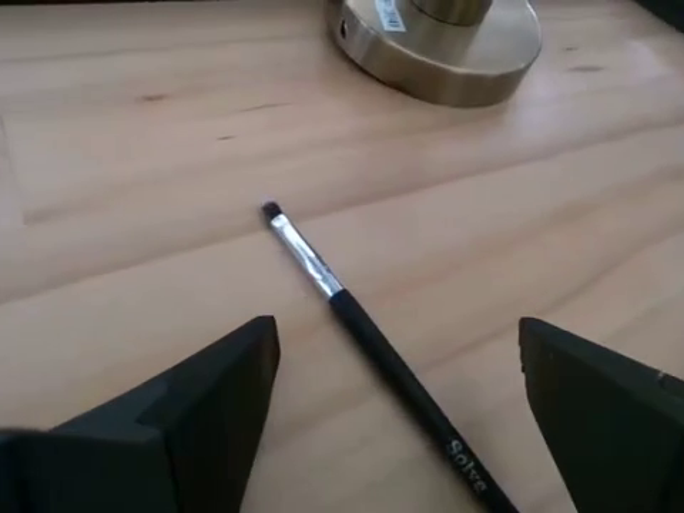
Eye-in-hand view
Operator: Are the camera and the slim dark makeup brush at (368, 335) separated by more than 5.9 in?
(a) Yes (b) No
Robot: b
Operator: Answer this for the image: the spot at (680, 221) closer to the camera than the spot at (475, 382)?
(a) Yes (b) No
Robot: b
Operator: Does the spot at (56, 69) lie beyond 2 in of the camera?
(a) Yes (b) No
Robot: a
Operator: Which is the far one, the spot at (576, 459) or the spot at (138, 195)?
(a) the spot at (576, 459) (b) the spot at (138, 195)
Robot: b
Operator: Tell me if the spot at (6, 171) is farther away than the spot at (221, 375).
(a) No (b) Yes
Robot: b
Operator: Between the slim dark makeup brush at (368, 335) and the spot at (56, 69), how far is it?
(a) 5.1 in (b) 3.2 in
Robot: a
